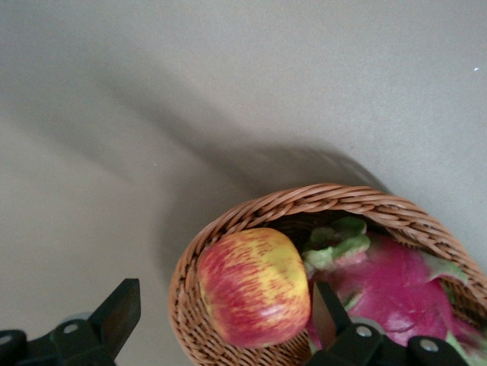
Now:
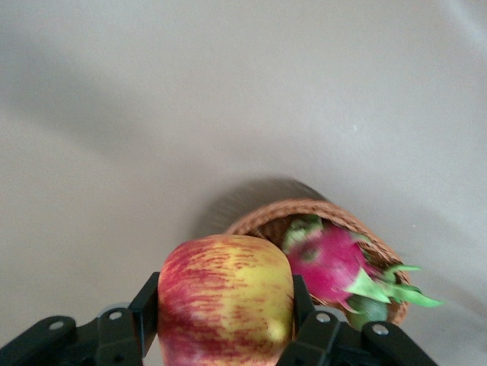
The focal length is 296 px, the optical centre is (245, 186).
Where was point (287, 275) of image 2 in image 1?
moved
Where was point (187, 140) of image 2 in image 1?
[164, 55]
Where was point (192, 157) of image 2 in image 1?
[172, 88]
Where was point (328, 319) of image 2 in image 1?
on the gripper
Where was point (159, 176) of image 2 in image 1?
[115, 115]
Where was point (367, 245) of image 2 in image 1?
[463, 290]
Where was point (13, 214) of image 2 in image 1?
out of view
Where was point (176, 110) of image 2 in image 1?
out of view
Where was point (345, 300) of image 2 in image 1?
out of view
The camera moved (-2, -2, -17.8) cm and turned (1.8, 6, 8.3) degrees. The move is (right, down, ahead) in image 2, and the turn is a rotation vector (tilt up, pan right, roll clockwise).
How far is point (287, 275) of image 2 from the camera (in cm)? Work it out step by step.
In image 1: it moved, so can't triangulate
Depth ≈ 13.2 cm
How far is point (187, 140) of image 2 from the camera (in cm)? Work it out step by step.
In image 1: (164, 55)
Lens distortion: small
With the camera's turn undone = (164, 55) rotated by (-1.8, -6, -8.3) degrees = (113, 77)
Disparity in x = 113 − 187 = -74 px
Pixels from centre = 113 − 245 = -132 px
Depth = (focal length × move right − pixels from centre × move ahead) / disparity = (296 × (-2) − (-132) × (-17.8)) / (-74) = (-592 − 2349.6) / (-74) = -2941.6 / (-74) = 39.8 cm
